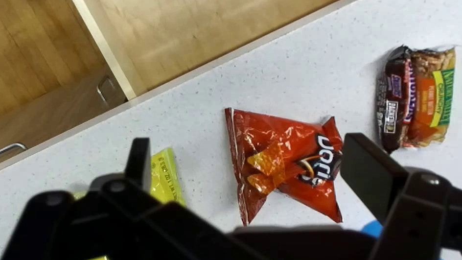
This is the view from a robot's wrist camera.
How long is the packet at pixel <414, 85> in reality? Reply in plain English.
Measured along its longest side, the packet at pixel <414, 85> is about 10.7 cm.
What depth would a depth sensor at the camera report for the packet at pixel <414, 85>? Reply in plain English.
The camera sees the packet at pixel <414, 85> at a depth of 36.6 cm.
